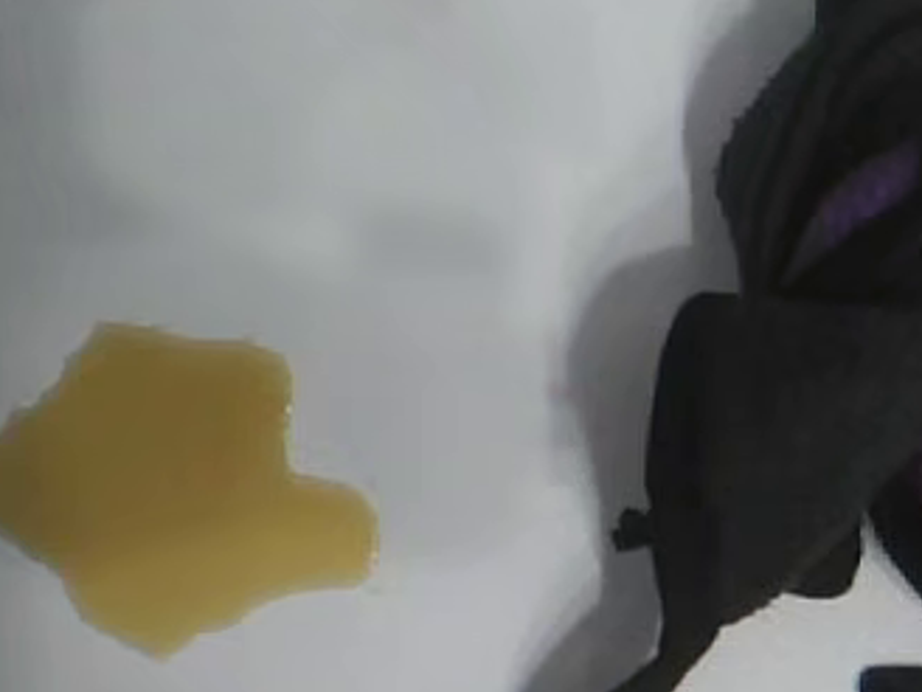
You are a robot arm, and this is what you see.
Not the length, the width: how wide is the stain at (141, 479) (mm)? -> about 59 mm
